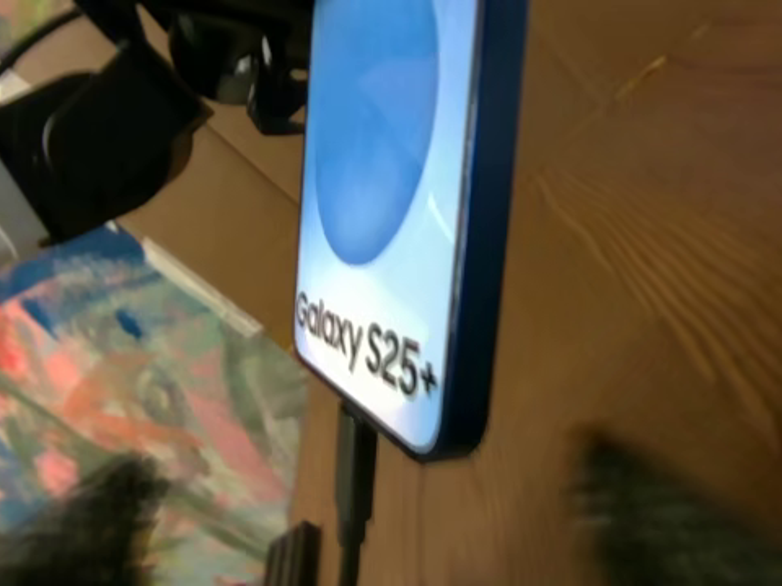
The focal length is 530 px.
Laterally, the phone lies away from the gripper tips by 6mm right.
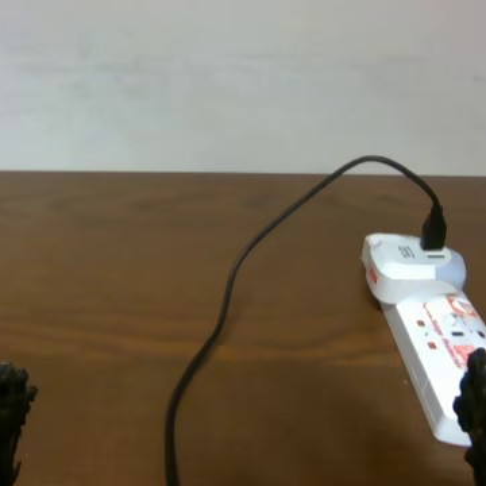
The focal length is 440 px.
Laterally, the white adapter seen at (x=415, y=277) lies away from the gripper tips by 129mm right.
